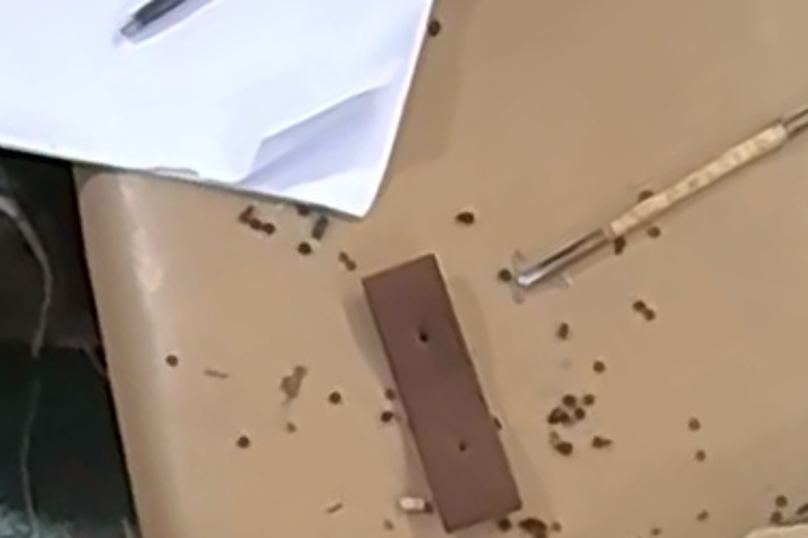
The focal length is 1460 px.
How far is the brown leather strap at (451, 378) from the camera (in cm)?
33.4
